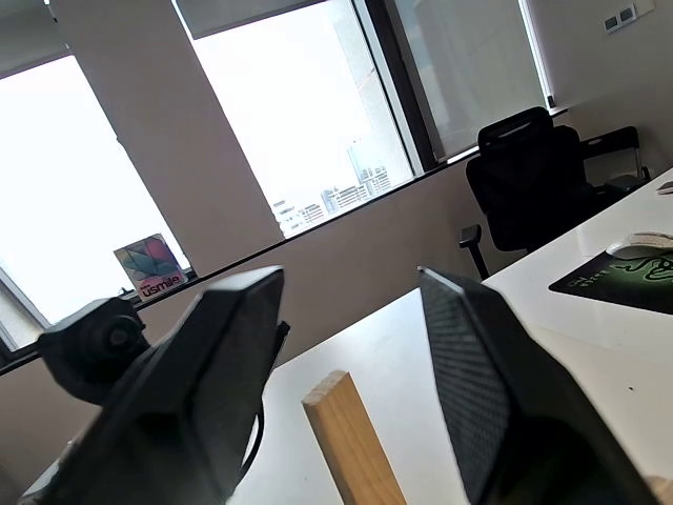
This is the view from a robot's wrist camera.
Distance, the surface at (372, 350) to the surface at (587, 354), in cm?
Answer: 39.4
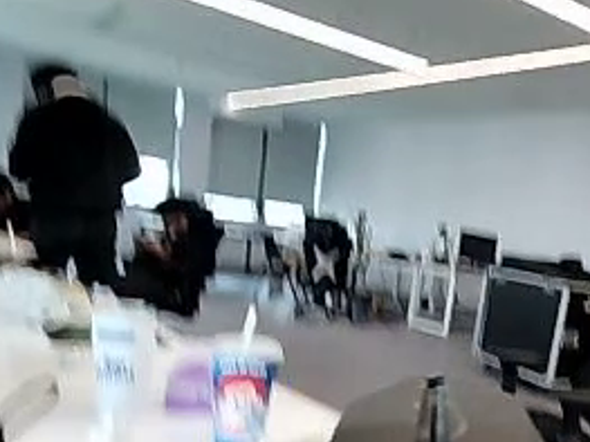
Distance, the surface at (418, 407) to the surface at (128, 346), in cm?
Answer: 99.2
